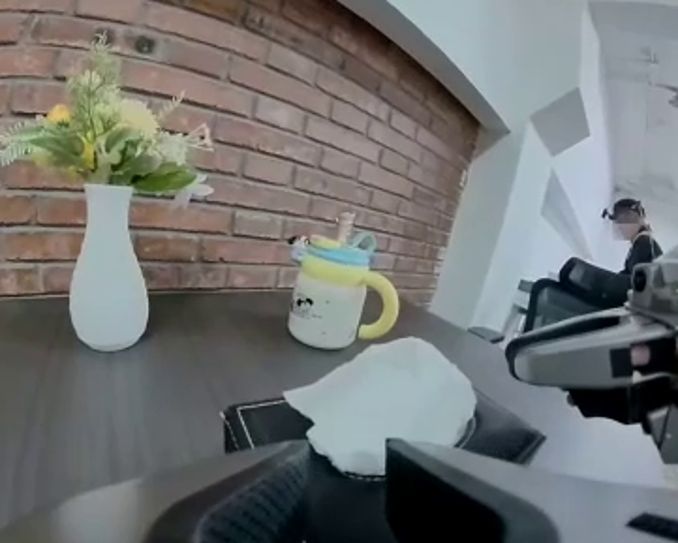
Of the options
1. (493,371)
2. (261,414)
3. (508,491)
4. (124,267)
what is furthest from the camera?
(493,371)

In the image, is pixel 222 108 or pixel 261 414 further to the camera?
pixel 222 108

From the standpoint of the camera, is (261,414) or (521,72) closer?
(261,414)

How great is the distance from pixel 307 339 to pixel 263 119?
447mm

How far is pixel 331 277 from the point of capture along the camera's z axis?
421mm

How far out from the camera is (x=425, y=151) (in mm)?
869

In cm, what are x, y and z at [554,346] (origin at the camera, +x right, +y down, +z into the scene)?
(14.0, 4.6, 15.2)

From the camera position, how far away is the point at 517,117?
0.89 metres

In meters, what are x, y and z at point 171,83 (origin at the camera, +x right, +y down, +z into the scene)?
(-0.292, -0.338, 0.425)

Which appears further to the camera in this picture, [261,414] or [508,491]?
[261,414]

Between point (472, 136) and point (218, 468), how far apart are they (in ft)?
4.04

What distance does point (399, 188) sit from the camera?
845mm

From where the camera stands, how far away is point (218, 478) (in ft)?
0.23

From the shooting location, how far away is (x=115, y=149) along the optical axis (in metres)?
0.25

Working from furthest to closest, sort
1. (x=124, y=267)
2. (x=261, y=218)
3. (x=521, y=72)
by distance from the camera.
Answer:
(x=521, y=72) > (x=261, y=218) > (x=124, y=267)

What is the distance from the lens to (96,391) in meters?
0.23

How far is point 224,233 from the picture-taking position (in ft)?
1.86

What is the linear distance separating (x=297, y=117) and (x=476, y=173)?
755 mm

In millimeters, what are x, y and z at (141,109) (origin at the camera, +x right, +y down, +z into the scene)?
(-225, -191, 274)

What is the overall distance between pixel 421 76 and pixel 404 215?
0.43m

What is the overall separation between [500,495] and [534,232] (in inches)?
56.75

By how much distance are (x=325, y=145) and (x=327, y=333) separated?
453 mm

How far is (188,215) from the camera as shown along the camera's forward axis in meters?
0.51
